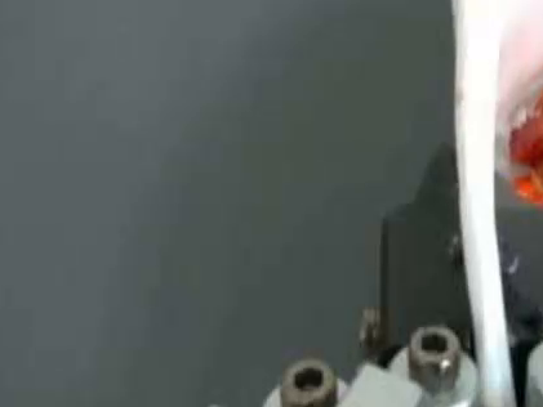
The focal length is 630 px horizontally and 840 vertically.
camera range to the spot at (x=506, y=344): 0.100 m.
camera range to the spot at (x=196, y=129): 0.223 m.
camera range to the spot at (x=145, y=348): 0.195 m.
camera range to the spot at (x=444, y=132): 0.223 m.
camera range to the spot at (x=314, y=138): 0.222 m.
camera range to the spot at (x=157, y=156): 0.219 m.
